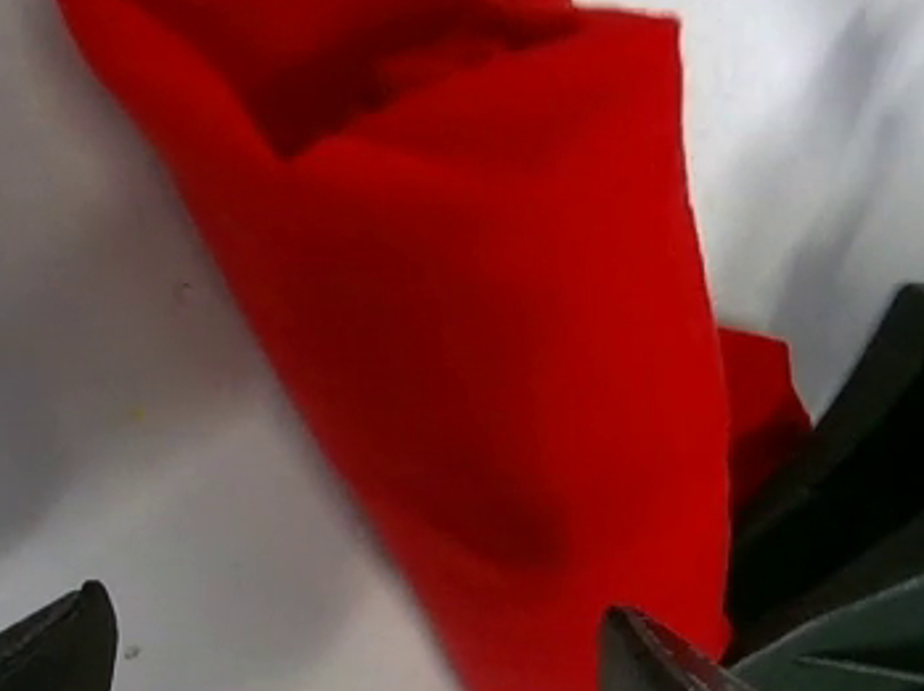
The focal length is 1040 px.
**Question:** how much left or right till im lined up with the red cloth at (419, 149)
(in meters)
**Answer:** right: 0.009

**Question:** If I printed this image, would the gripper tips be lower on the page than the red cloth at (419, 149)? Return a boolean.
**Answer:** True

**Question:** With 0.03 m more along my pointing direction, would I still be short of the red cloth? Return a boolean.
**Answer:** True

